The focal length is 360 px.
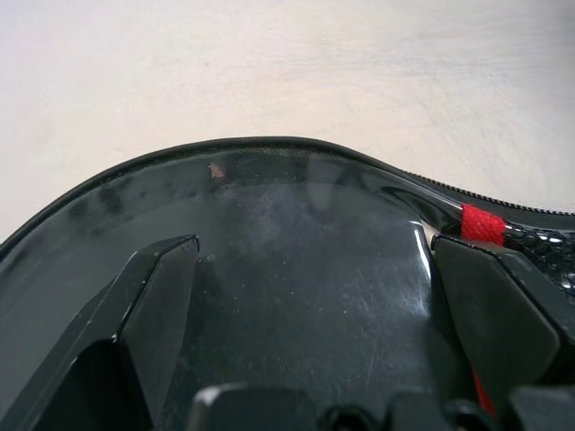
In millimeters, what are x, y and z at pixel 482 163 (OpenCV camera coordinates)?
(81, -23, 145)

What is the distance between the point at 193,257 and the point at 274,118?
0.317ft

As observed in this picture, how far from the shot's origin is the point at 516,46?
0.187 m

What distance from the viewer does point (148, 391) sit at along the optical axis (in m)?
0.064

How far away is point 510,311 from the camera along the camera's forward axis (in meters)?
0.067

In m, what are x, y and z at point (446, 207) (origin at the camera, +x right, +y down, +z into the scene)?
(0.049, -0.003, 0.107)

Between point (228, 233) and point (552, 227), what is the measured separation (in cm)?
9.7

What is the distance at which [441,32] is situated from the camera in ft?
0.664

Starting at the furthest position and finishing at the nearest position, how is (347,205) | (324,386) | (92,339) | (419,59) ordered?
(419,59)
(347,205)
(324,386)
(92,339)

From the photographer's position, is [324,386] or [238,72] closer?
[324,386]

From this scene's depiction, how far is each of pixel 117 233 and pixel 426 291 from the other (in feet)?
0.318

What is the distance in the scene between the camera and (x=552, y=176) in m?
0.138

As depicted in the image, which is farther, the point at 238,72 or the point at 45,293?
the point at 238,72

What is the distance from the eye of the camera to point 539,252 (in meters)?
0.097

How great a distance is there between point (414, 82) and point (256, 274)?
13.5 cm

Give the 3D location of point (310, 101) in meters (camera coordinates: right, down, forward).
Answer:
(0.012, -0.060, 0.179)

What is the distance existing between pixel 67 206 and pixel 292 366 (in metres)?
0.092

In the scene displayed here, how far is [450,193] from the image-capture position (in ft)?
0.367

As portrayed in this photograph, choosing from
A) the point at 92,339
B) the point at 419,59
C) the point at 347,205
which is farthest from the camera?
the point at 419,59

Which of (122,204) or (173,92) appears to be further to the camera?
(173,92)

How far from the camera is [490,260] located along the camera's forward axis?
0.074m

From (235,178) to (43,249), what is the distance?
6.6 cm

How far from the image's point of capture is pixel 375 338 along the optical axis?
0.310ft
